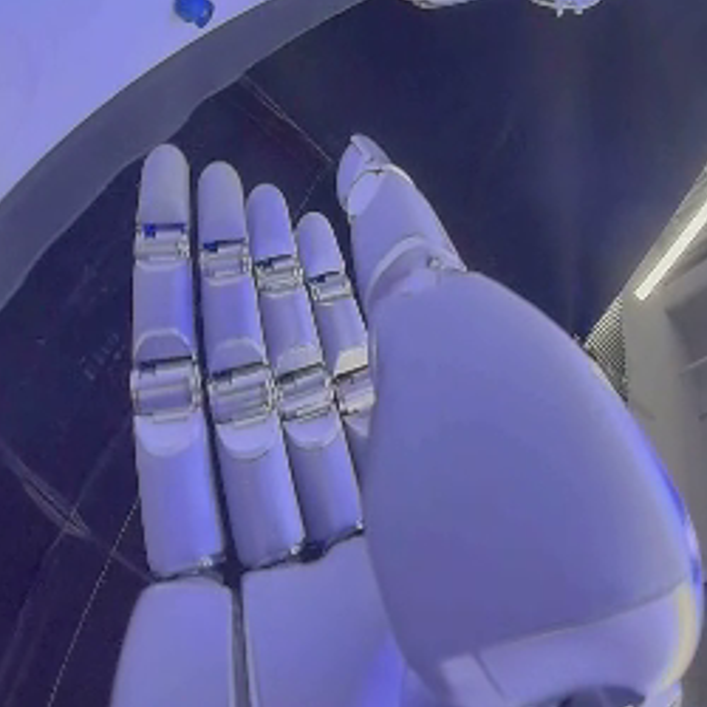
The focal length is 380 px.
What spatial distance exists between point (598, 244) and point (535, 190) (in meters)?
0.229

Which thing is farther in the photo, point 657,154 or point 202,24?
point 657,154

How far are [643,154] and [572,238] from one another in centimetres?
26.5

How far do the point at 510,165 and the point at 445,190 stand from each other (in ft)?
0.547

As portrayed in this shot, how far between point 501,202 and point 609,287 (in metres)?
0.404

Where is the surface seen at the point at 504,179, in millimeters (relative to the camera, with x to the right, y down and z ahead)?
(355, -334, 821)

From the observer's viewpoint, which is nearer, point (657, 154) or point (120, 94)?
point (120, 94)

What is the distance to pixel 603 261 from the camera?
87.6cm

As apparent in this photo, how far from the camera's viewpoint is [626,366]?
1.520 m

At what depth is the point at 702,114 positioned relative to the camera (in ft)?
2.021

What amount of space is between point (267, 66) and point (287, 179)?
8.71 inches

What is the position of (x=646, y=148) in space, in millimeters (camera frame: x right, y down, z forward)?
(716, -404, 699)

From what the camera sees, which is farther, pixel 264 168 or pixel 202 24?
pixel 264 168

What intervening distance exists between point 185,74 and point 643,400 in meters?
2.047

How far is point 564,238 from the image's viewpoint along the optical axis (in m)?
0.864

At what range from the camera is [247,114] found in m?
0.825

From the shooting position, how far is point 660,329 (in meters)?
1.908

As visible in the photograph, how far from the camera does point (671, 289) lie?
2250mm

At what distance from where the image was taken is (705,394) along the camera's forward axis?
188.3cm

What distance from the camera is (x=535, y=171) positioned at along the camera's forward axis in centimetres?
79.0

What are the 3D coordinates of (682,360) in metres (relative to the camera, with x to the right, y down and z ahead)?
(2.263, 0.105, 2.003)
